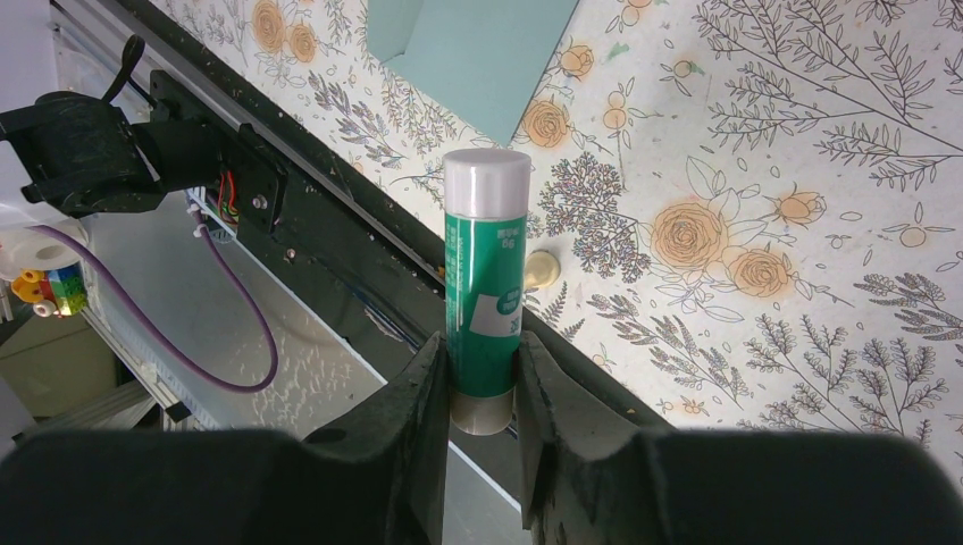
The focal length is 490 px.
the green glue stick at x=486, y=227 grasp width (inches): 0.7
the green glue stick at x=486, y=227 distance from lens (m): 0.108
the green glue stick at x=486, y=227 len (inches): 2.9
